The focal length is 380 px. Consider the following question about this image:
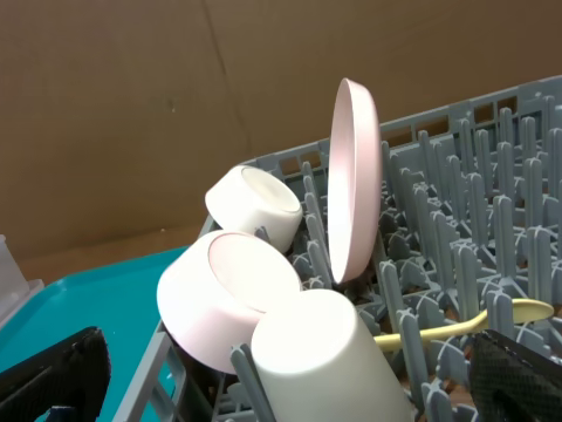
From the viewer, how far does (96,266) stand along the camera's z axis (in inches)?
25.77

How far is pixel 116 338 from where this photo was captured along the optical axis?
0.45 meters

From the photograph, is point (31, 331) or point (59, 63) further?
point (59, 63)

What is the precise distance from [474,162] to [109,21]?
1.844 ft

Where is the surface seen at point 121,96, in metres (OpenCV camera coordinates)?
(-0.255, -0.183, 0.609)

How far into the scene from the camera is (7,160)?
2.282 ft

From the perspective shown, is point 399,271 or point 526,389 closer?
point 526,389

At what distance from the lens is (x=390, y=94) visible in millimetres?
553

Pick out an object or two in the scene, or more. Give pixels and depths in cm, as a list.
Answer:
- cup [320, 351]: 17.3 cm

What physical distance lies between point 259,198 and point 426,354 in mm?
221

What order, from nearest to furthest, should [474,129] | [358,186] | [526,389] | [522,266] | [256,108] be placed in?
1. [526,389]
2. [358,186]
3. [522,266]
4. [474,129]
5. [256,108]

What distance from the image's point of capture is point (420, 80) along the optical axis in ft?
1.76

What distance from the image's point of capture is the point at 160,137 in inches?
24.88

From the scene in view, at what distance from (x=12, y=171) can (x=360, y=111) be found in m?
0.70

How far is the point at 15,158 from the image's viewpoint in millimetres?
691

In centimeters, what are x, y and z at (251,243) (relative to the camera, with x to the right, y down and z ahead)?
(-2.5, 2.7, 32.4)

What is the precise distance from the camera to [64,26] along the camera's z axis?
0.57m

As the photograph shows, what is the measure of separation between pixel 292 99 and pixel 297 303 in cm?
42.9
